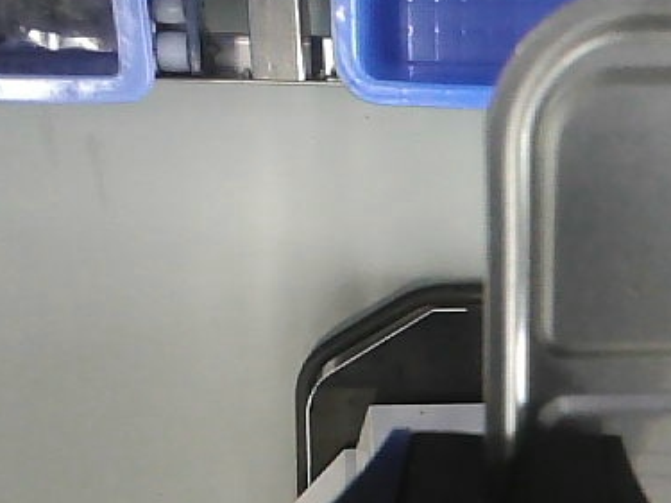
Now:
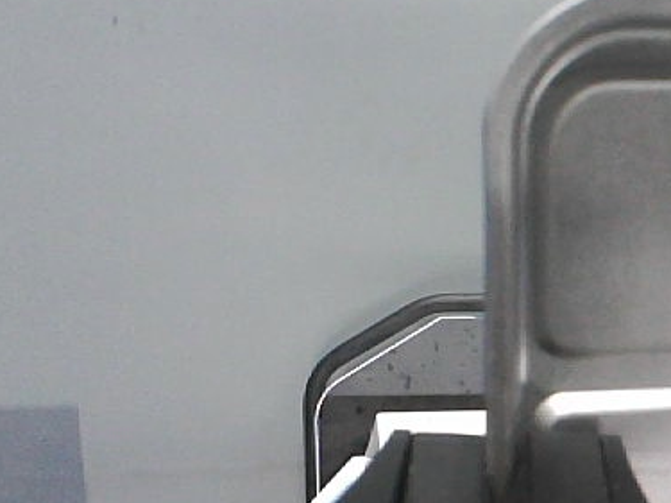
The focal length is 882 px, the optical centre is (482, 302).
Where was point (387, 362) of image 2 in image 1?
[380, 353]
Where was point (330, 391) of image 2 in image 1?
[322, 382]
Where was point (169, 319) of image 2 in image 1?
[161, 308]
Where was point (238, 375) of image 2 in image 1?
[229, 363]
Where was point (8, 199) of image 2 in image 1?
[5, 190]
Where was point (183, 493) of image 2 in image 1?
[174, 478]
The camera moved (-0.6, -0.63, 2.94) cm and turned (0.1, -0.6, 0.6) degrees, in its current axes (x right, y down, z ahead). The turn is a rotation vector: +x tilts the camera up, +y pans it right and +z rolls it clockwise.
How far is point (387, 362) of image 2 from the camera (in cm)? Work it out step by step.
Same point in image 1: (380, 353)
Lens distortion: small
Corrected for the turn = (380, 353) rotated by (-0.1, 0.6, -0.6) degrees = (390, 356)
Shift in y = 356 - 362 = -6 px, too small to triangulate
Estimated depth ≈ 93.8 cm
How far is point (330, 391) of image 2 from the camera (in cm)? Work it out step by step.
Same point in image 1: (322, 382)
Lens distortion: small
Corrected for the turn = (322, 382) rotated by (-0.1, 0.6, -0.6) degrees = (332, 385)
Shift in y = 385 - 391 = -6 px, too small to triangulate
Estimated depth ≈ 91.0 cm
